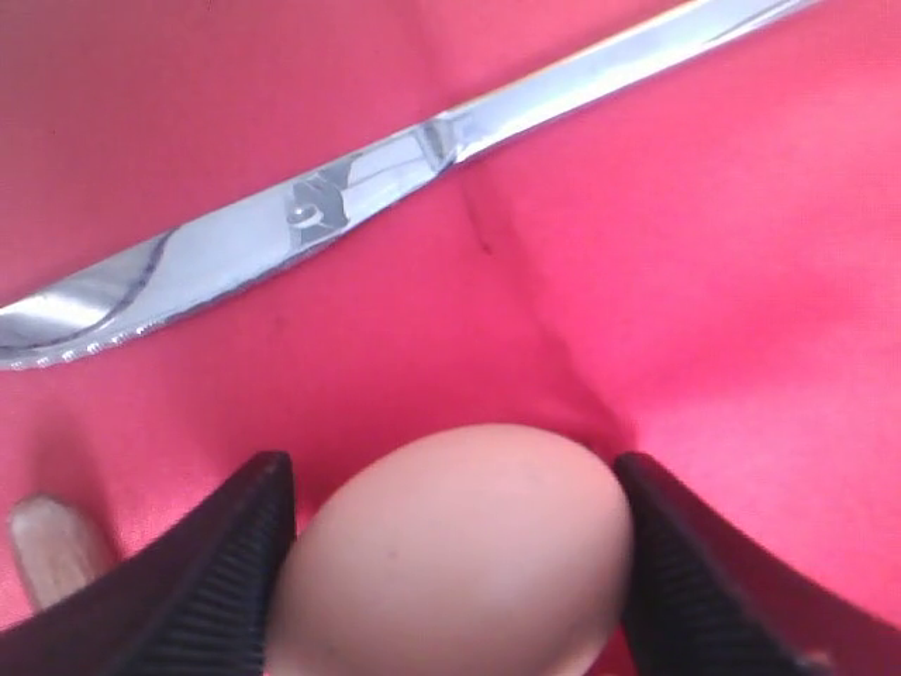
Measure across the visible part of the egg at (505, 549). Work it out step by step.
Physical size ≈ 4.9 cm
Edge pixels: (292, 549), (629, 549)
Apparent size = 629 − 292 = 337 px
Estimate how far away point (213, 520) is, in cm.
9.1
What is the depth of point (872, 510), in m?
0.12
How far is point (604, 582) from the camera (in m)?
0.10
